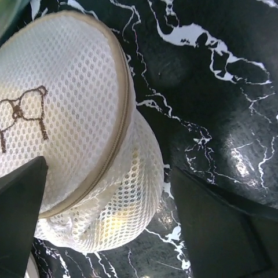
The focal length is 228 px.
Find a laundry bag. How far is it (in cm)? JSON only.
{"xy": [55, 98], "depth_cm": 15.0}
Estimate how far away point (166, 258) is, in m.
0.227
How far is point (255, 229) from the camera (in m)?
0.063
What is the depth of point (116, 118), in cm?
13.1
